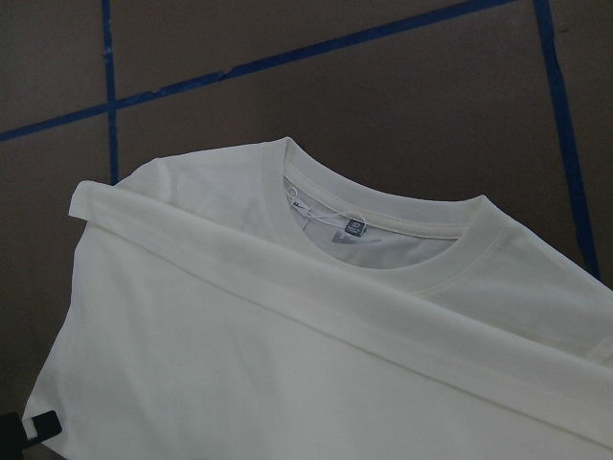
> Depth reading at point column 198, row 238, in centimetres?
38.0 cm
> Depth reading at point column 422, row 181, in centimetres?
34.1 cm
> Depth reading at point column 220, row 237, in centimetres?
37.8 cm
